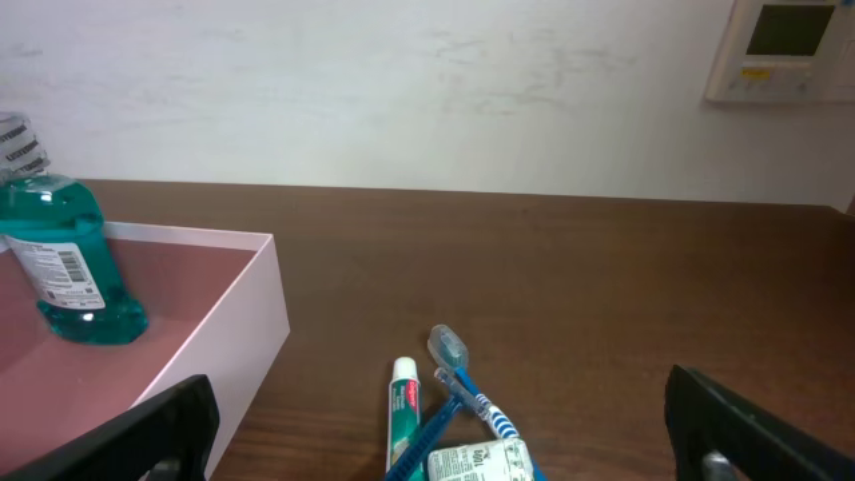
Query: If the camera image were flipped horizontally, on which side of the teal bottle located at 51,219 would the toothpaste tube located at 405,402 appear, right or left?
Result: Left.
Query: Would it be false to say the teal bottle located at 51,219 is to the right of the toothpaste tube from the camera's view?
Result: Yes.
